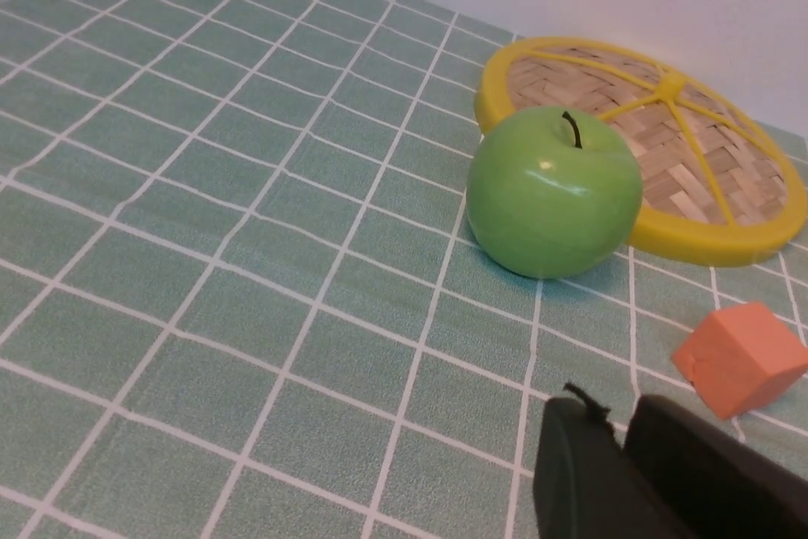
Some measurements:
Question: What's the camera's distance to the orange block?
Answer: 28.8 cm

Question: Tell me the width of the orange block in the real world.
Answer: 4.8 cm

